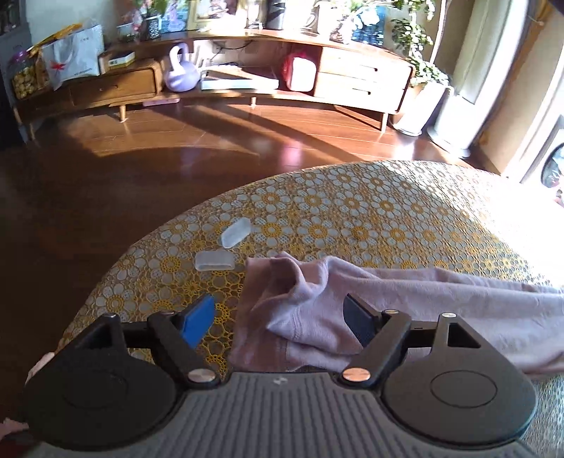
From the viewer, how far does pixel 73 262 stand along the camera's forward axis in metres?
0.721

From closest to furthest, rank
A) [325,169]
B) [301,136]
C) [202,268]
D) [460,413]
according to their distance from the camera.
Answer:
[460,413], [202,268], [325,169], [301,136]

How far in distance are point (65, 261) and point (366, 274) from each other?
0.979 meters

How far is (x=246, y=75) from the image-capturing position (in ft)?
4.157

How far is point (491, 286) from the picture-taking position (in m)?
0.233

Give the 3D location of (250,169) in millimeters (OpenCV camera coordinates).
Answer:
(-123, -275, 1080)

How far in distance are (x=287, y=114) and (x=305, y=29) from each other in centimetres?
55.4

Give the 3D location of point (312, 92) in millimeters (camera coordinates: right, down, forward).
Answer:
(177, -759, 1251)

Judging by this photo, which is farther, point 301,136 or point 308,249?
point 301,136

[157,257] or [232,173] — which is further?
[232,173]

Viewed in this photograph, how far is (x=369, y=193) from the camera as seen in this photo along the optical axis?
1.011ft

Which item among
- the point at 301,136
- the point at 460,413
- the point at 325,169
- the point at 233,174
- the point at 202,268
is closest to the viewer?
the point at 460,413

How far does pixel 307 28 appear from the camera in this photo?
117.6cm

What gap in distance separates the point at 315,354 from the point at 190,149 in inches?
46.12

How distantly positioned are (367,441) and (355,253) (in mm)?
228

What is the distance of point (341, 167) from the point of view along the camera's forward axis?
336 mm

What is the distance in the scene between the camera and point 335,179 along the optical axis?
319 mm

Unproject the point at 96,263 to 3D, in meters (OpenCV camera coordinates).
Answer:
(-0.617, 0.095, 0.734)

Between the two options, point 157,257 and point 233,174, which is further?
point 233,174

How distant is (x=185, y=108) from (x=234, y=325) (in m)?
1.576

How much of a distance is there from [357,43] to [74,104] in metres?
1.655

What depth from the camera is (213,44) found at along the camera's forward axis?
1220 mm

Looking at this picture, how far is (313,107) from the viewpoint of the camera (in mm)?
1494
